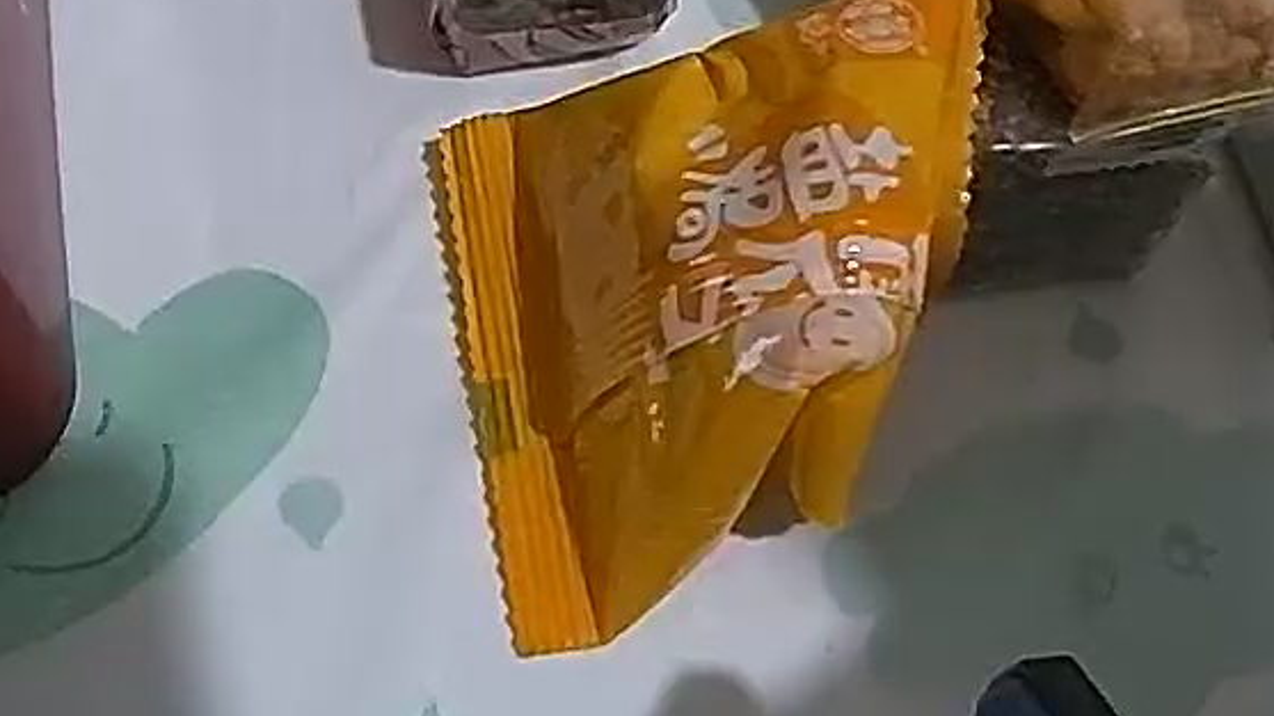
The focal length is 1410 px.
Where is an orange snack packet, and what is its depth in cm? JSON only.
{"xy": [696, 257], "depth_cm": 14.1}
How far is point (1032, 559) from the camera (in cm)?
15.7
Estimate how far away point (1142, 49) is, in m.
0.14
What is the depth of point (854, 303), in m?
0.13
